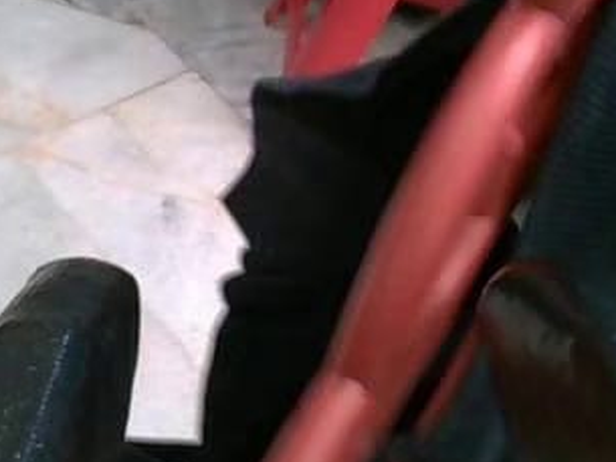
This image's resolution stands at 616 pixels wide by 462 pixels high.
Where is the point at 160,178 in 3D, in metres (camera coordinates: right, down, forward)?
(-0.190, -0.066, 1.043)

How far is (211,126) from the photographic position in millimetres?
1127

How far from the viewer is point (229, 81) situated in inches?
47.08

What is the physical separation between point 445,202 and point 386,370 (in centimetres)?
2.4

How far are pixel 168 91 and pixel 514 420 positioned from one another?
1085mm

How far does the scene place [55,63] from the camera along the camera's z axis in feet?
3.575

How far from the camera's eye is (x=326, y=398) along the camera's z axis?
113 millimetres

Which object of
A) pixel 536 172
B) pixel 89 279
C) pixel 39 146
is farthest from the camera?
pixel 39 146

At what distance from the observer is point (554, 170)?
127 mm

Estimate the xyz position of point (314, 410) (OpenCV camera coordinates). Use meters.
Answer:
(0.001, 0.025, 0.113)

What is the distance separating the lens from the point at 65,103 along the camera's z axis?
3.462 ft

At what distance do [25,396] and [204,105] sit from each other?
43.59 inches

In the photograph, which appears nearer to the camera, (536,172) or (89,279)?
(89,279)

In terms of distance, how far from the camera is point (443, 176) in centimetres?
11.4

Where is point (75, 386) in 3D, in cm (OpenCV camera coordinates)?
(-1.9, 1.3, 6.7)

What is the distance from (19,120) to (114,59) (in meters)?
0.183

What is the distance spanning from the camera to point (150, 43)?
3.872 feet

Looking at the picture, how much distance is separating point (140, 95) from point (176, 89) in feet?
0.186

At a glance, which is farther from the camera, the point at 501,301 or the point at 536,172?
the point at 536,172

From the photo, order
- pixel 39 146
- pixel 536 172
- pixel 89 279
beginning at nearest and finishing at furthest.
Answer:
pixel 89 279 < pixel 536 172 < pixel 39 146

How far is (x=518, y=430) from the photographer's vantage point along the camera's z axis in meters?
0.096

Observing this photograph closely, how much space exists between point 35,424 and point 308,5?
4.010 ft
